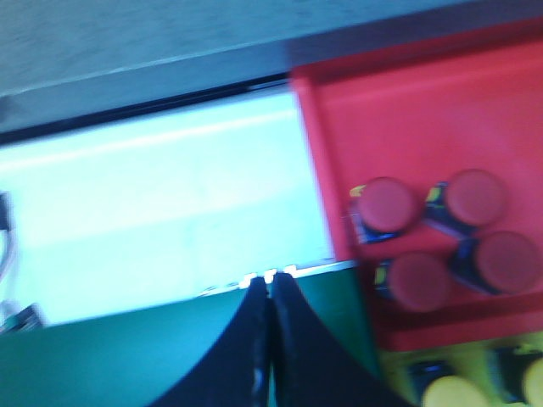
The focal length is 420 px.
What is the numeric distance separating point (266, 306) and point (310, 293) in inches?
7.49

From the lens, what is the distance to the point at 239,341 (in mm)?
80

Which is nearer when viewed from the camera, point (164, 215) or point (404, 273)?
point (404, 273)

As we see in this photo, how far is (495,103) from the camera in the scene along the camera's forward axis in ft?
1.171

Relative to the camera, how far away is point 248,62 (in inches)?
12.33

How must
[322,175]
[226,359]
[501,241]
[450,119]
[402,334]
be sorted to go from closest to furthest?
[226,359], [501,241], [402,334], [322,175], [450,119]

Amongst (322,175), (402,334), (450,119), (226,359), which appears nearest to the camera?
(226,359)

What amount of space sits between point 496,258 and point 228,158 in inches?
8.85

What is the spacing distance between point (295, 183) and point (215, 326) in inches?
5.65

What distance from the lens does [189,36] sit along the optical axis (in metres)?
0.301

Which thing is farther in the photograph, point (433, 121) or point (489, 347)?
point (433, 121)

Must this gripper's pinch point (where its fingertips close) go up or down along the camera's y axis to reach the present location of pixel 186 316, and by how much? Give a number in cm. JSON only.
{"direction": "down", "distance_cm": 5.1}

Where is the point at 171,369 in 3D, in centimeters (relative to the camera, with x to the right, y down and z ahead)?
(-6.4, 11.6, 27.7)

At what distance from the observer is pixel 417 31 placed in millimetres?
307

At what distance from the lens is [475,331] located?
0.974 feet

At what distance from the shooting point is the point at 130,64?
0.989 feet

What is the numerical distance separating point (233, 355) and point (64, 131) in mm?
388

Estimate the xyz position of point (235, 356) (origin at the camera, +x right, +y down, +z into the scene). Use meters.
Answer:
(-0.006, 0.029, 0.074)

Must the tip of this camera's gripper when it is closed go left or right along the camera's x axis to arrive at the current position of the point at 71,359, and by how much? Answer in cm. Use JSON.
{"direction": "left", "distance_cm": 13.7}

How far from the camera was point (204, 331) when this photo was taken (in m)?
0.279

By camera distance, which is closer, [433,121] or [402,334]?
[402,334]

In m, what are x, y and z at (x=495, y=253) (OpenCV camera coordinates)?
(0.141, 0.037, 0.263)

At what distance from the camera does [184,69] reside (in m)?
0.310

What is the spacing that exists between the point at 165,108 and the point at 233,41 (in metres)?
0.124

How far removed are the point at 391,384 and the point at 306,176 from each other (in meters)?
0.176

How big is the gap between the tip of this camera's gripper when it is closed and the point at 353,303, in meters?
0.171

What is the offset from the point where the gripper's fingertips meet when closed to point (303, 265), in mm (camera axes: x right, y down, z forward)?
(26, 29, 235)
